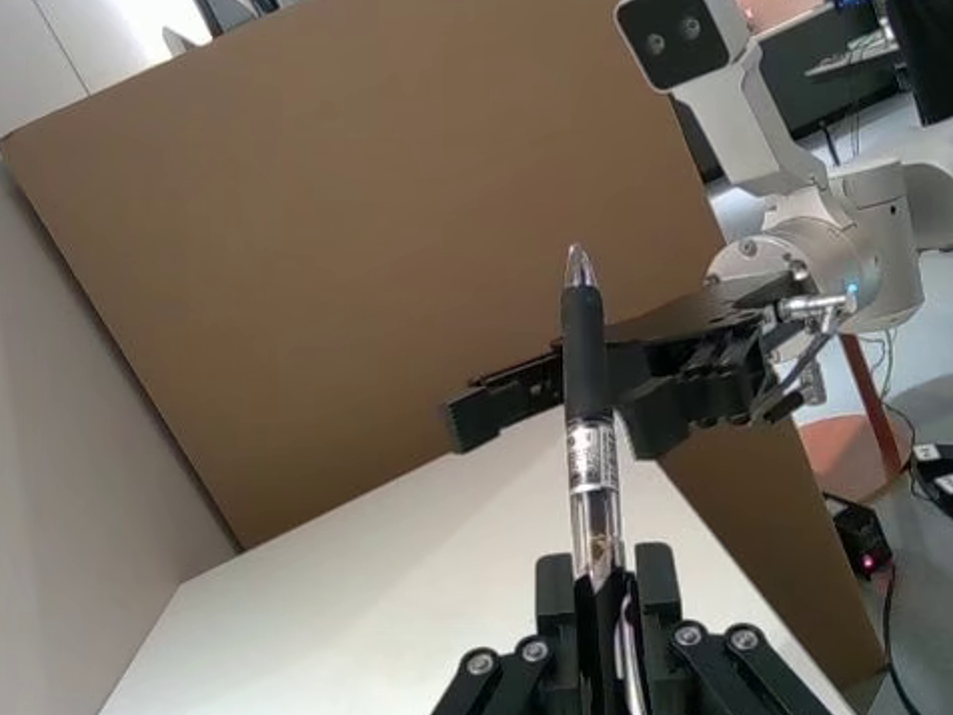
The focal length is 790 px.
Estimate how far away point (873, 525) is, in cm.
143.3
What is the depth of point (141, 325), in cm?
91.1
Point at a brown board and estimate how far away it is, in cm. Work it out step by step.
Location: (371, 243)
Edge pixels: (120, 344), (657, 96)
Size in pixels = √((657 - 120)² + (344 - 96)²) = 592 px
Physical size ≈ 68.8 cm
Distance from the camera = focal length × physical size / size in pixels = 790 × 68.8 / 592 = 91.8 cm
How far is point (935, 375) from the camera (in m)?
2.139
